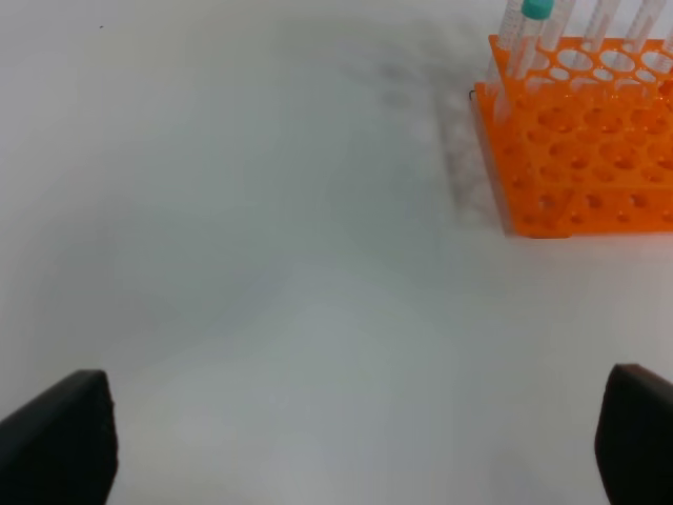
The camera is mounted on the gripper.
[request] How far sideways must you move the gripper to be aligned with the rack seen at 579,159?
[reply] 15.9 centimeters right
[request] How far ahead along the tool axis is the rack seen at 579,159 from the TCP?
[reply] 32.2 centimeters
